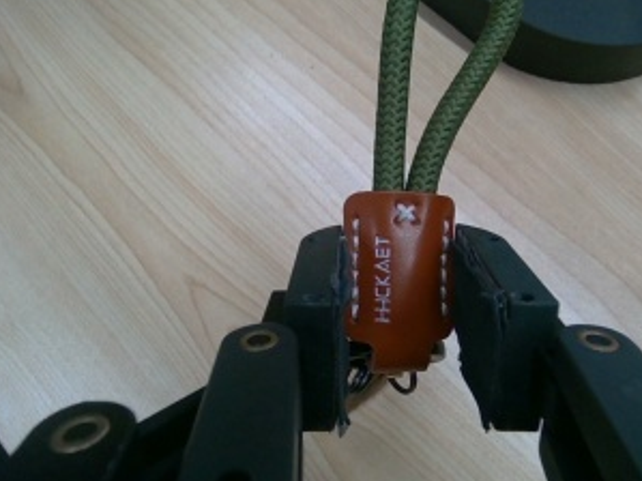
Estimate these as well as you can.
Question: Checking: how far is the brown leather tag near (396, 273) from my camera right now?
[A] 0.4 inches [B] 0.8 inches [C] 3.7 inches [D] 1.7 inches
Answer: C

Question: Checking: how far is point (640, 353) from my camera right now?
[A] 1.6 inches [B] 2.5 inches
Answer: B

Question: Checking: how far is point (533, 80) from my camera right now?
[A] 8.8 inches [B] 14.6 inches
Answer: A

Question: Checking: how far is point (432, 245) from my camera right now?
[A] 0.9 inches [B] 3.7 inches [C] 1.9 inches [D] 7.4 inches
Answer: B

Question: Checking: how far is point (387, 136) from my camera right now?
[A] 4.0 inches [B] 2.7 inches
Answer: A

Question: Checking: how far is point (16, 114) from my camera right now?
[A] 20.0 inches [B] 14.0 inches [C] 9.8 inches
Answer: C

